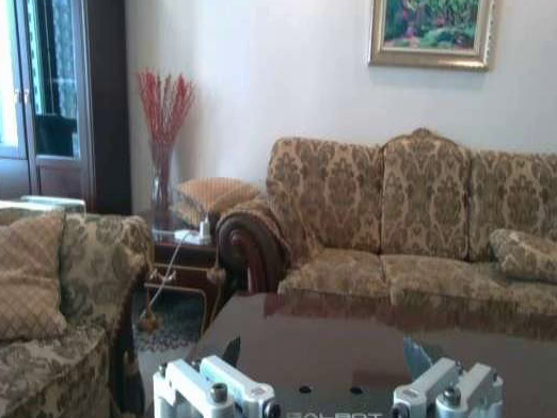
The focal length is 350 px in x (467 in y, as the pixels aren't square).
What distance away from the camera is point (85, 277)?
1254 mm

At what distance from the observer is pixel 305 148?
90.01 inches

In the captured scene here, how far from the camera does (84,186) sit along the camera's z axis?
96.82 inches

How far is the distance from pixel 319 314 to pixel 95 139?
198.6 centimetres

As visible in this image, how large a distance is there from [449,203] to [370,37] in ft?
3.316

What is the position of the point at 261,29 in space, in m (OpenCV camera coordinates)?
(-0.113, -0.969, 2.569)

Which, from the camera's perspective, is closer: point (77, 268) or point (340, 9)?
point (77, 268)

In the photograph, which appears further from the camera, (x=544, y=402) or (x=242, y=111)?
(x=242, y=111)

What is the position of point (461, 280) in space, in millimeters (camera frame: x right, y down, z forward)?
(877, 258, 1588)

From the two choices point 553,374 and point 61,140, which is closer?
point 553,374

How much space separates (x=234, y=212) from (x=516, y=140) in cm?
196.6

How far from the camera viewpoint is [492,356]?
0.897m

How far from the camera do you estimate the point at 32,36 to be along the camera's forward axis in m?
2.478

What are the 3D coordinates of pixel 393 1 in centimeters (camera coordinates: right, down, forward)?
(78.3, -105.8, 235.8)

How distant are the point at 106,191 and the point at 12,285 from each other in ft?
5.107

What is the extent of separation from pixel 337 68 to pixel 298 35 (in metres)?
0.334

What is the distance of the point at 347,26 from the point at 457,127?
0.935 m

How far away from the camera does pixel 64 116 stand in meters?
2.540

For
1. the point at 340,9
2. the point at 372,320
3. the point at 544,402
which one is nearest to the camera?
the point at 544,402

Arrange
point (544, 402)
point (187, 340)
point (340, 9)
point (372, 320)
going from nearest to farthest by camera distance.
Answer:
point (544, 402), point (372, 320), point (187, 340), point (340, 9)

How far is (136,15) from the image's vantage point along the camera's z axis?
107.82 inches

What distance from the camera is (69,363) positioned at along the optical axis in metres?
0.981

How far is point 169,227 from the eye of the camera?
2.153 metres
